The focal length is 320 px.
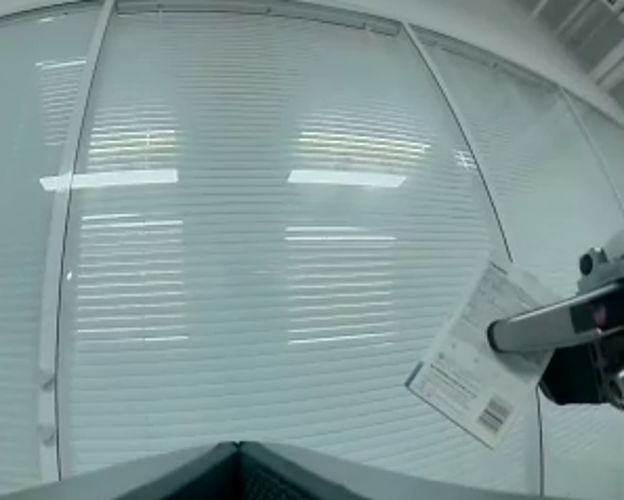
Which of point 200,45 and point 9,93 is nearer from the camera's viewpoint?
point 9,93

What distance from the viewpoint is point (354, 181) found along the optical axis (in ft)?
2.60

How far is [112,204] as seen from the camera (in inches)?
22.65

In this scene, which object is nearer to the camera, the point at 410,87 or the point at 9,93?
the point at 9,93

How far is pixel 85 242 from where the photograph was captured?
0.53 m

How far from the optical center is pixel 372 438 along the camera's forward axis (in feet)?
1.88

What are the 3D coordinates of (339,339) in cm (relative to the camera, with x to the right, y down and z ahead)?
(5.9, 17.9, 62.8)

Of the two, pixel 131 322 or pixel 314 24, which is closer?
pixel 131 322

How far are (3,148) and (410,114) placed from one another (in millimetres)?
1129

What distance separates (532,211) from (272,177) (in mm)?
873

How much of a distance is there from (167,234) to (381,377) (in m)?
0.53

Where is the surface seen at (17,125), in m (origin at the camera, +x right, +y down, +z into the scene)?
(-0.704, -0.346, 0.561)

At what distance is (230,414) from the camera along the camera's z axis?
505 millimetres

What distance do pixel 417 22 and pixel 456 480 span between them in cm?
163.4

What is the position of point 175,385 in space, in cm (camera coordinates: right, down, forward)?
(-23.9, 24.2, 49.2)

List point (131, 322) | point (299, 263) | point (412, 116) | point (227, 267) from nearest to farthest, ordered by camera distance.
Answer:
1. point (131, 322)
2. point (227, 267)
3. point (299, 263)
4. point (412, 116)

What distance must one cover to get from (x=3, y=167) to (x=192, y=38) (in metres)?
0.66

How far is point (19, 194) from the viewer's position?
0.51m

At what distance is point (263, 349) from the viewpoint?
0.57 meters

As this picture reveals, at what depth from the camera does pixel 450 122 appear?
1.02m

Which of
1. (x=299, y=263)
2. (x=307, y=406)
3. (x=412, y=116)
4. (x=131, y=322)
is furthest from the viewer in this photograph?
(x=412, y=116)

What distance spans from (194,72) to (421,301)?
831 mm

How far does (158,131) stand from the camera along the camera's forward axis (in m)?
0.68
